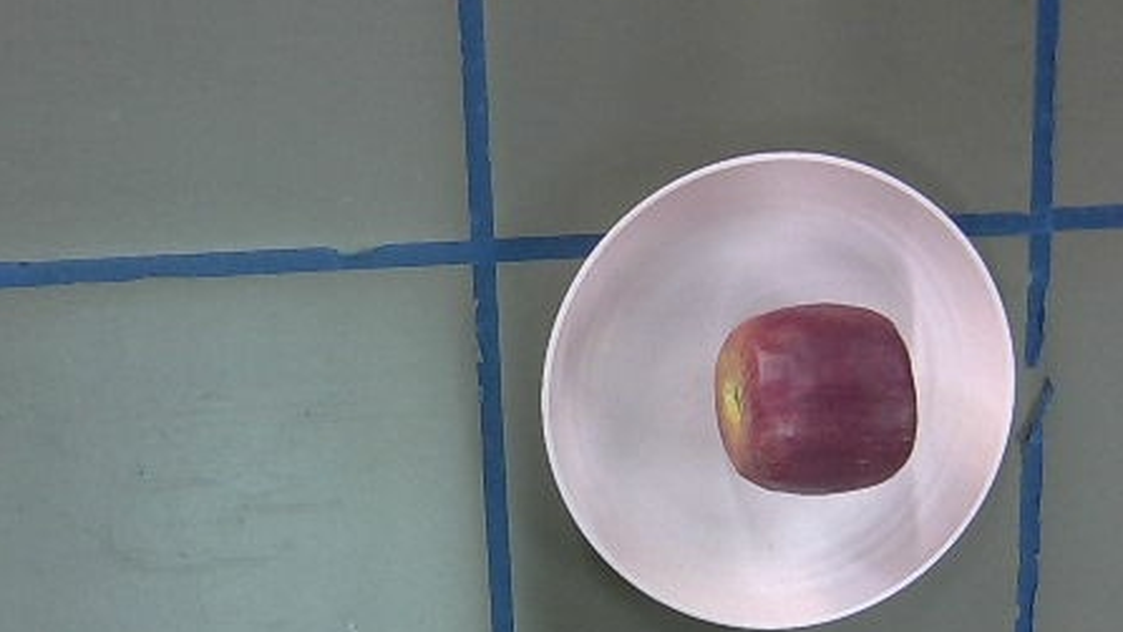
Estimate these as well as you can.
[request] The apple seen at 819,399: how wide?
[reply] 0.075 m
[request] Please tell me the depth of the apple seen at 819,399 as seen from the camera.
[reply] 0.429 m
